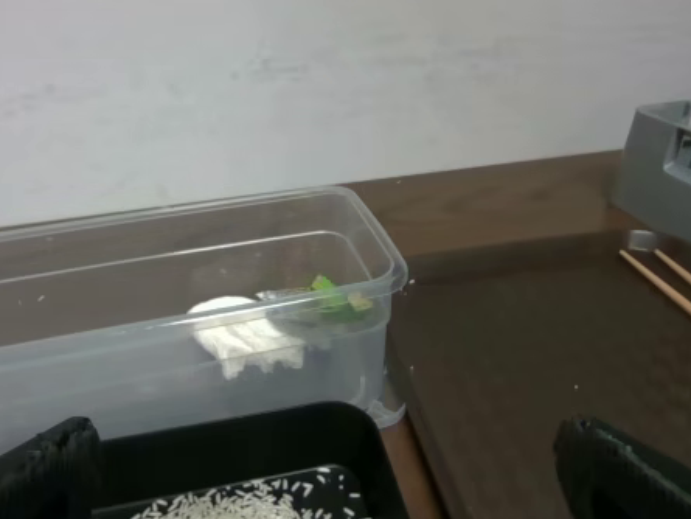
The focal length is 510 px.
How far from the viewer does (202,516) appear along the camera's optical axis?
0.25 m

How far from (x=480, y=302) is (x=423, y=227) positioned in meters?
0.13

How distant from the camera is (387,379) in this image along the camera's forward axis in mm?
332

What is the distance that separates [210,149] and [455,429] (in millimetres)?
412

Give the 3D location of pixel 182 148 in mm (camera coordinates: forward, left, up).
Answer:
(559, 183, 124)

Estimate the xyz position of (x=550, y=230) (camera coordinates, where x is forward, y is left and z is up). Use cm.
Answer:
(50.9, -20.3, 2.8)

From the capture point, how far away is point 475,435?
0.29 metres

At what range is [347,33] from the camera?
1.782ft

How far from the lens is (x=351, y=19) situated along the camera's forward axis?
0.54m

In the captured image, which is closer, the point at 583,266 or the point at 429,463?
the point at 429,463

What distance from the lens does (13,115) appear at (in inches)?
19.84

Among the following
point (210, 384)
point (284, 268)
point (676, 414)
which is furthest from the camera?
point (284, 268)

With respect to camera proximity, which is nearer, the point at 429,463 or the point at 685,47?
the point at 429,463

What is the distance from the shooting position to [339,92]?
57.0 cm

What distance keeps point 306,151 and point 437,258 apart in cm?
22.7

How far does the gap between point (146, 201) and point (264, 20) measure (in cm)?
23.8

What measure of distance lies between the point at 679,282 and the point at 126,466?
425 millimetres

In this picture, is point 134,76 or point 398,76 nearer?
point 134,76

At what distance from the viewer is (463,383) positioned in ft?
1.08

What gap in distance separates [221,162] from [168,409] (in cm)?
36.9

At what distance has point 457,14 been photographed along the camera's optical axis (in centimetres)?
56.3

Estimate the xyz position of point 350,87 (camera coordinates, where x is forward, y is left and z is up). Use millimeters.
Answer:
(571, -5, 193)

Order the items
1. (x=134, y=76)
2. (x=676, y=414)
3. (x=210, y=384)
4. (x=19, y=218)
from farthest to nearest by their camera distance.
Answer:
(x=19, y=218) > (x=134, y=76) > (x=676, y=414) > (x=210, y=384)
